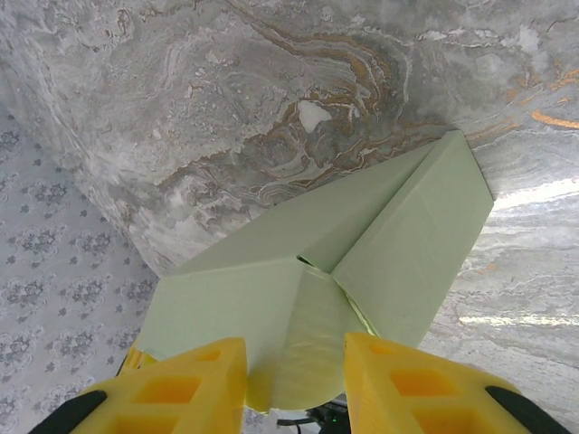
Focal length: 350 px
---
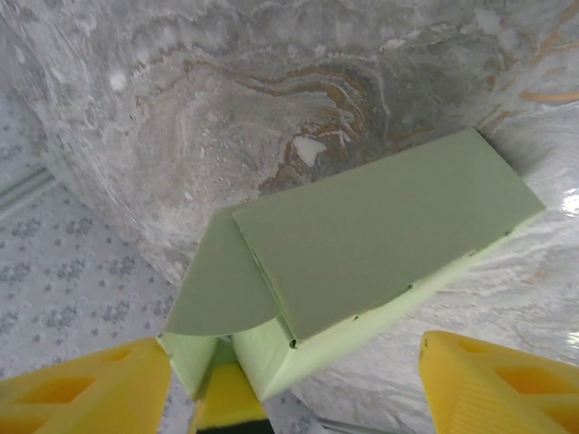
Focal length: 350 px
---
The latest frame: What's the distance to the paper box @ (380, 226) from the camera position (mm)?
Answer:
104 millimetres
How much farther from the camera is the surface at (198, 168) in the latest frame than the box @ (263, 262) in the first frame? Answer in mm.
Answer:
177 millimetres
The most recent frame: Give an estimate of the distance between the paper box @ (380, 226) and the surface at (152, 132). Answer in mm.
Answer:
252 millimetres
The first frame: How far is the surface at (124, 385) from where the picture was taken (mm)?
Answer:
66 millimetres
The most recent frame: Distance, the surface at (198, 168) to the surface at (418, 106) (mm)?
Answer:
195 millimetres
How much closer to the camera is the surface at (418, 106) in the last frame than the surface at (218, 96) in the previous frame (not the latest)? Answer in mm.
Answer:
95 millimetres
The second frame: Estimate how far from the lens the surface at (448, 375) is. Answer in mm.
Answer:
78 millimetres
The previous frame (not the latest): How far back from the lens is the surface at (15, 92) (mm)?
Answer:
487 millimetres
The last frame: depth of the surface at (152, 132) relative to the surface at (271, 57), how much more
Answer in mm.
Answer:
127 millimetres
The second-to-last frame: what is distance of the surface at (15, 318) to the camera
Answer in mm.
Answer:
552 millimetres
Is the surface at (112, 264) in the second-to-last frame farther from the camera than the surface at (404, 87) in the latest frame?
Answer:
yes
